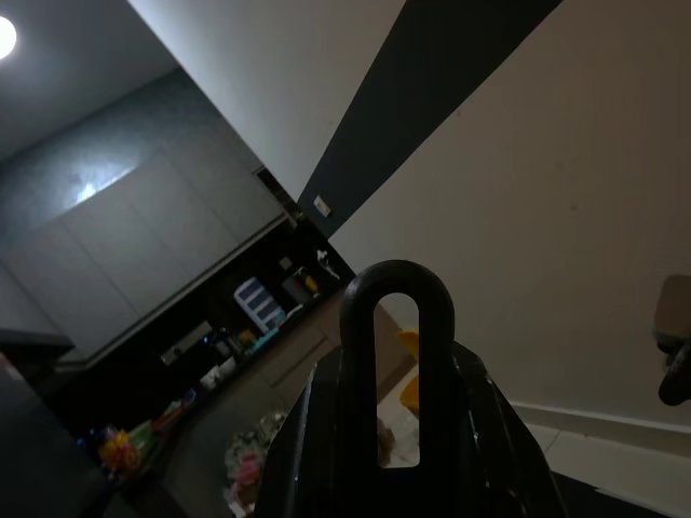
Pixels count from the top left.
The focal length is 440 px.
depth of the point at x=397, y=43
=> About 0.905 m.
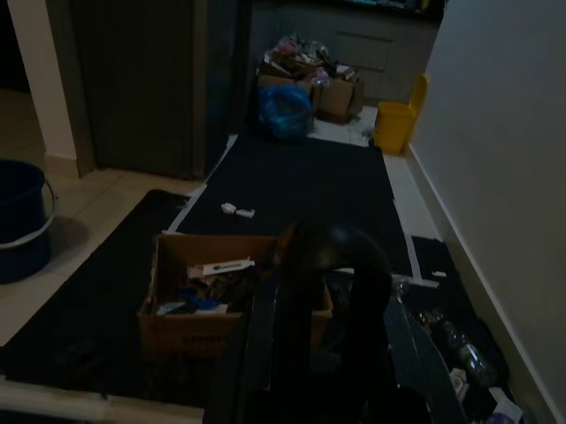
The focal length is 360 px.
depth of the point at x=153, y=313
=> About 0.830 m.
